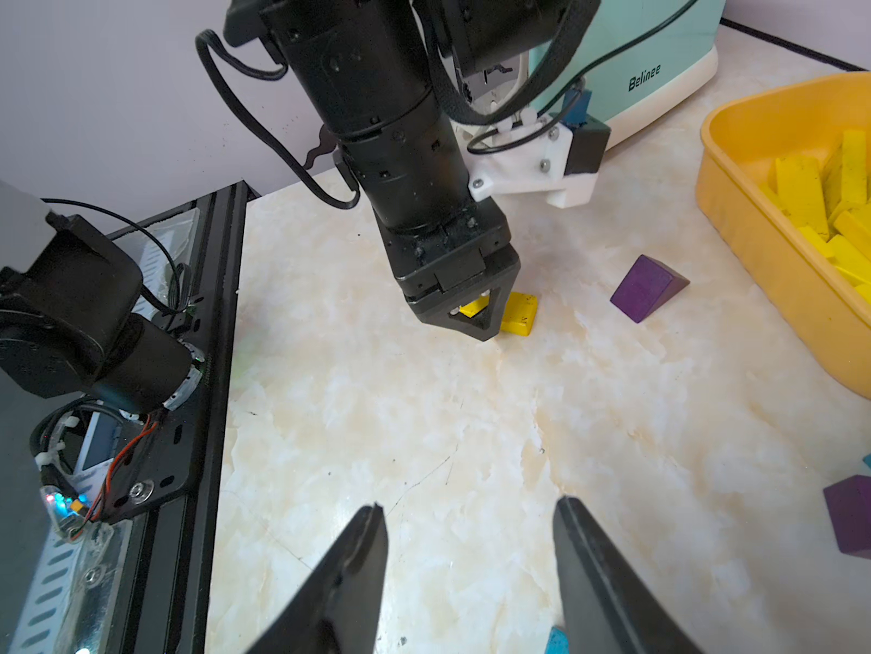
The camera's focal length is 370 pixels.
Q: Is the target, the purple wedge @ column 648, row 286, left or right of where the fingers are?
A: Right
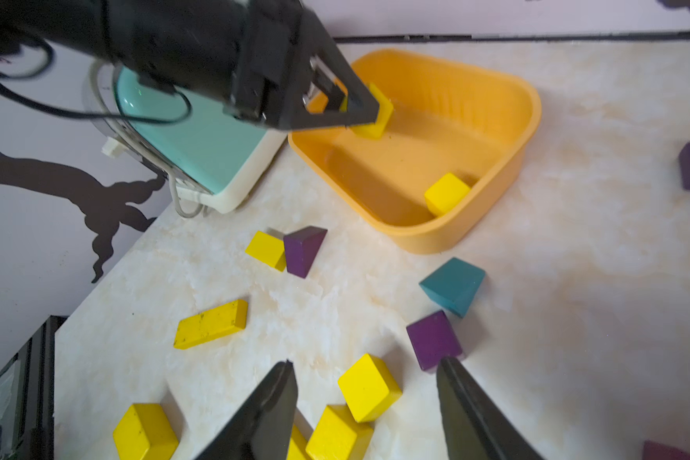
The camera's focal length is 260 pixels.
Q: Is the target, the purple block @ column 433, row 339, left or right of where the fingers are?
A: Right
